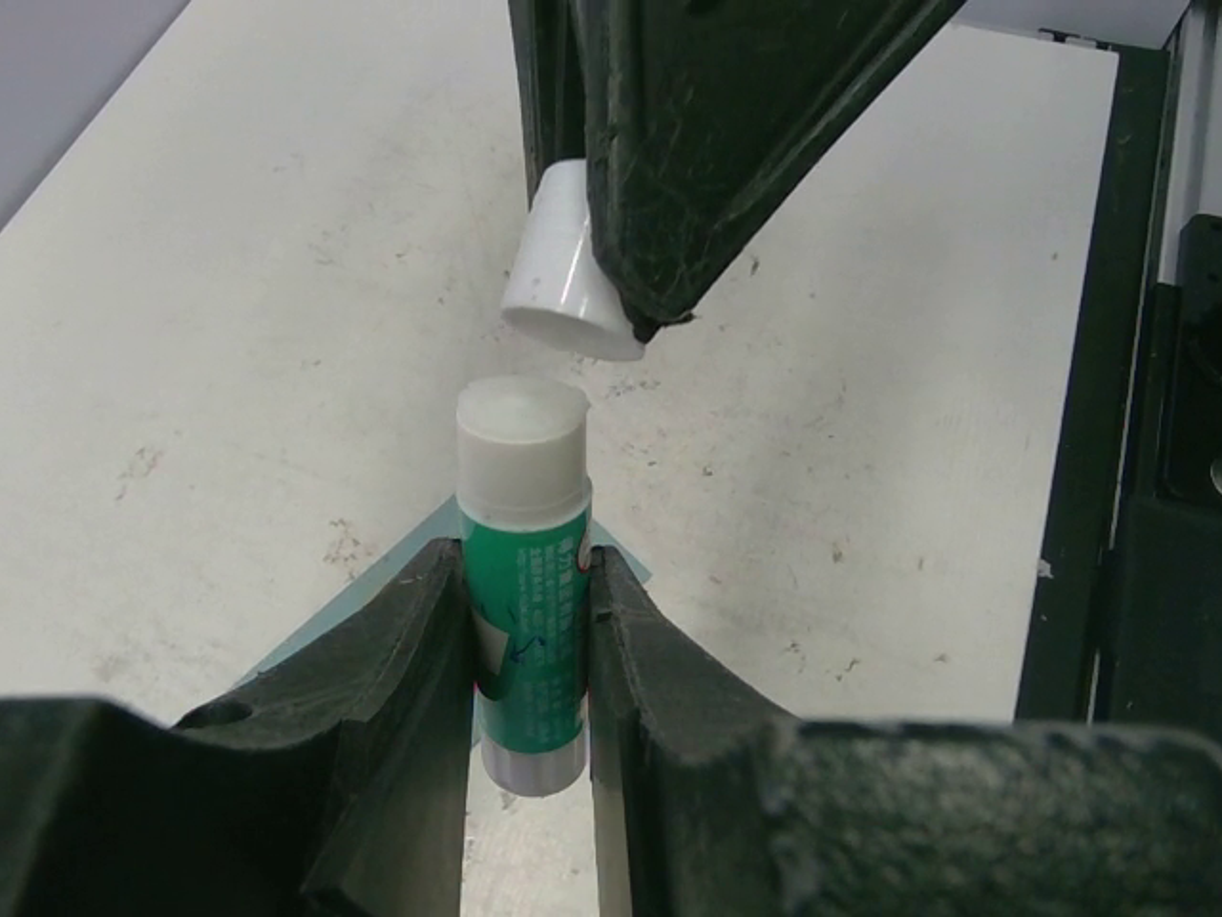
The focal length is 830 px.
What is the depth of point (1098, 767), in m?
0.032
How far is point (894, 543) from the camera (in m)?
0.435
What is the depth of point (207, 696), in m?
0.428
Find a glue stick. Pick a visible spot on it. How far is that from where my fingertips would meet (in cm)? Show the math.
Where the fingertips would meet: at (528, 562), depth ~ 14.9 cm
Glue stick: at (524, 478), depth ~ 10.7 cm
Ahead = object depth - fingertip depth = 10.7 - 14.9 = -4.2 cm
Right of the fingertips ~ 0.1 cm
Down from the fingertips ~ -1.6 cm
Straight-line distance = sqrt(ahead**2 + right**2 + down**2) = sqrt((-4.2)**2 + 0.1**2 + (-1.6)**2) = 4.5 cm
